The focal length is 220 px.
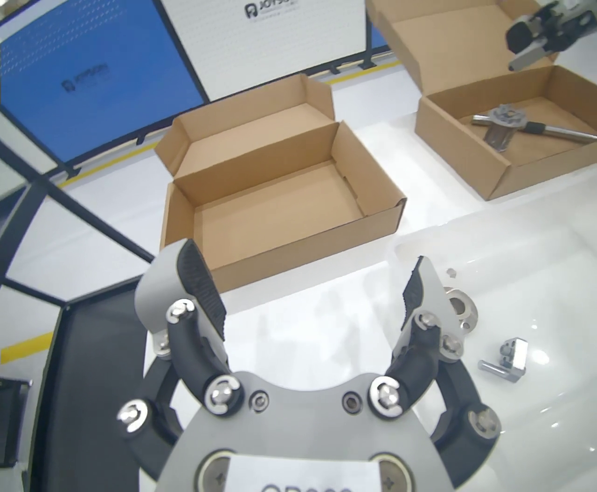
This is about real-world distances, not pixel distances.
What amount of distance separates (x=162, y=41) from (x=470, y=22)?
78.76 inches

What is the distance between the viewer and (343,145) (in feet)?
1.246

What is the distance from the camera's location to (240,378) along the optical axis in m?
0.065

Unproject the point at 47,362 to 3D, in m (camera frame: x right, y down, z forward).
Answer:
(-0.565, 0.272, 0.475)

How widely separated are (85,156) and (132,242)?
210.0 centimetres

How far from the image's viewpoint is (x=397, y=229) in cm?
32.8

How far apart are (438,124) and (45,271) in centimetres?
159.5

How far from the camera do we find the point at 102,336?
48.4 cm

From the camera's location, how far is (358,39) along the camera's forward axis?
165.8 cm

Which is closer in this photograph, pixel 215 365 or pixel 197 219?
pixel 215 365

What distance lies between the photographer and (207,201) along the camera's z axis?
427 millimetres

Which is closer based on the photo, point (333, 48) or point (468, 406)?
point (468, 406)

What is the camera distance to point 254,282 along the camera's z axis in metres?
0.325

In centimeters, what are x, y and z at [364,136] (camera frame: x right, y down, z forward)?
(16.1, -23.0, 45.9)

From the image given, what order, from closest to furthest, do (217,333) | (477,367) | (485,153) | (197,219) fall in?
(217,333)
(477,367)
(485,153)
(197,219)

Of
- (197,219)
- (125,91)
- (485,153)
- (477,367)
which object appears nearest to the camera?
(477,367)

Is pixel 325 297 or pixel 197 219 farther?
pixel 197 219

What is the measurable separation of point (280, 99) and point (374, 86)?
1369 millimetres

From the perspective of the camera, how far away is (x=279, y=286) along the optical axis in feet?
1.032

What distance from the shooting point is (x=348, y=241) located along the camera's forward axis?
307 millimetres

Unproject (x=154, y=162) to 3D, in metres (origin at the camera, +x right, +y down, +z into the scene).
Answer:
(-0.856, -0.543, 1.406)

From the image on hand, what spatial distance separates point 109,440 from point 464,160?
0.732 meters

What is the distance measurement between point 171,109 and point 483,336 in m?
2.340
